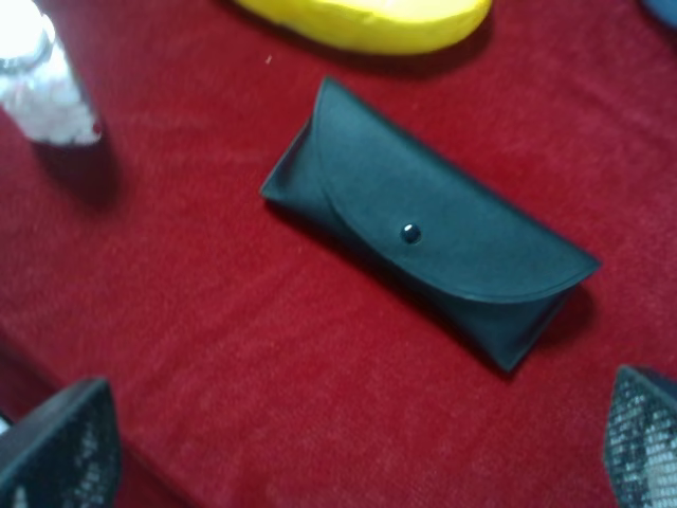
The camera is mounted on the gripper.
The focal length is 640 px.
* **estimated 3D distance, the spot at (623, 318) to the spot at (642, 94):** 139 mm.
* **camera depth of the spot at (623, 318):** 348 mm.
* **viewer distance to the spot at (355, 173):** 321 mm.
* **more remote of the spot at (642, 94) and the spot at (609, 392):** The spot at (642, 94).
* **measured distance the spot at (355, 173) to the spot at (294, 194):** 35 mm.
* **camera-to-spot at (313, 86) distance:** 371 mm.
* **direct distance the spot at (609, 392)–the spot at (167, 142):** 272 mm.
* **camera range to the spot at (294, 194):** 334 mm.
